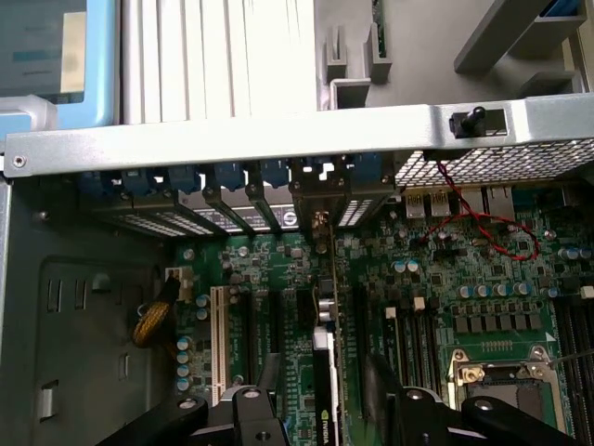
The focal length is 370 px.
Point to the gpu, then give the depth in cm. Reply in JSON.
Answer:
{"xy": [327, 372], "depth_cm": 19.3}

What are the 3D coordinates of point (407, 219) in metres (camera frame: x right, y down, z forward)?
(0.083, -0.006, 0.273)

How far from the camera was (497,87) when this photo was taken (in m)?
0.302

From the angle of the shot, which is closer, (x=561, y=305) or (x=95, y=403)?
(x=95, y=403)

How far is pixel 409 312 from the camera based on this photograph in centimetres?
25.6

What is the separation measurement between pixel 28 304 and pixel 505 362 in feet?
0.931

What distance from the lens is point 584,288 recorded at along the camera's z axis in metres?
0.244

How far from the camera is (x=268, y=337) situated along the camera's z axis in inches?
10.45

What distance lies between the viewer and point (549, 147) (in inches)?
7.00

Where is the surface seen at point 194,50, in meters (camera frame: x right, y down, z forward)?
(-0.092, -0.159, 0.326)

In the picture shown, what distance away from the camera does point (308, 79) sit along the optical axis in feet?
1.042

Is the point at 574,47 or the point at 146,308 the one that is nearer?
the point at 146,308

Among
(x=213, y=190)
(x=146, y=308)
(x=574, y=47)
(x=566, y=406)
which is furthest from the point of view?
(x=574, y=47)

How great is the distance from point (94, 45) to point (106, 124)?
6.9cm

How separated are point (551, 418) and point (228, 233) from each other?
10.23 inches

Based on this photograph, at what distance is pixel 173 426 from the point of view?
0.083m

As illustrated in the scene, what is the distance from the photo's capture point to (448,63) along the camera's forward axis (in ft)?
1.009

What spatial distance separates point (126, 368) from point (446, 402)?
0.211 meters
